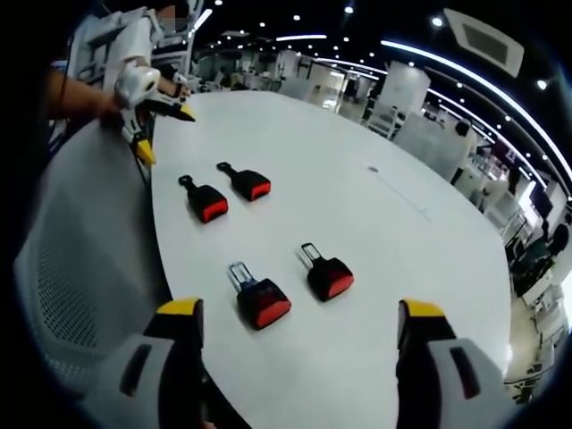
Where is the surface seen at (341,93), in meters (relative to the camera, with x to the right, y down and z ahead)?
(1.584, -4.037, 4.947)

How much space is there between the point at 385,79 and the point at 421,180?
5.342 meters

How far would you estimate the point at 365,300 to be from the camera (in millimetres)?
237

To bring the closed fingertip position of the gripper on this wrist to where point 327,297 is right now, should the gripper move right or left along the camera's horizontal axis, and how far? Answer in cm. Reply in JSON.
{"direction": "right", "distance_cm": 4.0}

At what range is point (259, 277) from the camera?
0.237 meters

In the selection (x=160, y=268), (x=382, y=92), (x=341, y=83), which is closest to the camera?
(x=160, y=268)

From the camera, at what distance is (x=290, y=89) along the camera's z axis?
163.3cm

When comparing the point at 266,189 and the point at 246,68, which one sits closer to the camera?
the point at 266,189

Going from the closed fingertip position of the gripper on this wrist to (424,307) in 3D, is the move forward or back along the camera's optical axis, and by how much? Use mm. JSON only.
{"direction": "back", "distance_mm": 41}

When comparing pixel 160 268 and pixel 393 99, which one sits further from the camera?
pixel 393 99

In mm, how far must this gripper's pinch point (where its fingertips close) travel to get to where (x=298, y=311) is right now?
101

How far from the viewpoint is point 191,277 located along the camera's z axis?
0.699ft

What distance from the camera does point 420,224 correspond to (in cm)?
40.3

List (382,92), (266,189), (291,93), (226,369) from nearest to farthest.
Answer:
(226,369)
(266,189)
(291,93)
(382,92)

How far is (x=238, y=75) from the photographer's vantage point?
372.1cm

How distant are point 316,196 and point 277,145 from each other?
0.262 metres

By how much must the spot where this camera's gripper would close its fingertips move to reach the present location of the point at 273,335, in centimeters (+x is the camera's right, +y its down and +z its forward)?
(-2.5, 7.0, 6.0)

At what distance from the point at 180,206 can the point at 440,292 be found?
0.510 metres

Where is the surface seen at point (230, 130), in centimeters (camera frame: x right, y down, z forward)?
(-21.9, -31.0, 58.8)

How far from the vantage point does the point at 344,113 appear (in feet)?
15.323

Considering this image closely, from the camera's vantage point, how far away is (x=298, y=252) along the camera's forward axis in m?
0.279

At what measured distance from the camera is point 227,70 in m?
3.816

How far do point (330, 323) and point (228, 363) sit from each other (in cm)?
13.1

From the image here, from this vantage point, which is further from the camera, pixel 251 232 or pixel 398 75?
pixel 398 75

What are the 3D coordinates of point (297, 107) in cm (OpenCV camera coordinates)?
(3.2, -75.5, 112.3)

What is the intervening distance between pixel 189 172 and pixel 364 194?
0.418m

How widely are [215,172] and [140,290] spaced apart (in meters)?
0.290
